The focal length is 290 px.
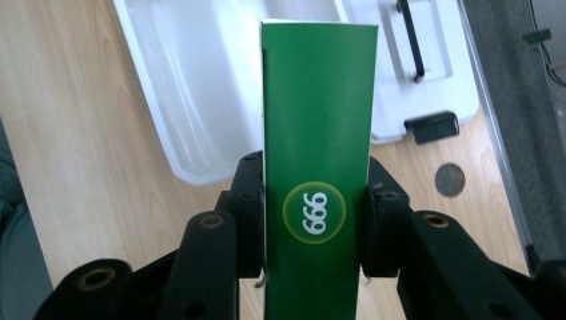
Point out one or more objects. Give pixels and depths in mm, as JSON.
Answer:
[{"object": "green box", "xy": [318, 134], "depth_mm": 78}]

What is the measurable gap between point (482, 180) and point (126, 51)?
0.50 metres

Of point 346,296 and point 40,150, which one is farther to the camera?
point 40,150

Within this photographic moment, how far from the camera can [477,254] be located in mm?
60

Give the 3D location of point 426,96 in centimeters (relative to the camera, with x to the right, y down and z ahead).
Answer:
(18.8, -8.2, 37.7)

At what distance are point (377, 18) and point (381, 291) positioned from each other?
1.174 ft

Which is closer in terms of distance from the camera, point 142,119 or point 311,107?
point 311,107

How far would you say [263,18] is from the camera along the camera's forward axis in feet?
1.19

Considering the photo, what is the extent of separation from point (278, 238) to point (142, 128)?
1.005 ft

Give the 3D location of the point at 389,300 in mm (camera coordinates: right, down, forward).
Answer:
(142, 189, 385)

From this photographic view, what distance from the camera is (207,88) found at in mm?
349

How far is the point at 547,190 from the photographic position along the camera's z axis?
1203 mm

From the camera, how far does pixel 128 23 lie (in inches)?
8.71

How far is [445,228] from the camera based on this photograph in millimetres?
69

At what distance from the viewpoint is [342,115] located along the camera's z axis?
0.08 m

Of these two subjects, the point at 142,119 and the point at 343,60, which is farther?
the point at 142,119

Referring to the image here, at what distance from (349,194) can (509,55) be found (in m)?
1.51

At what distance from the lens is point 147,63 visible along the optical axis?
33.6cm
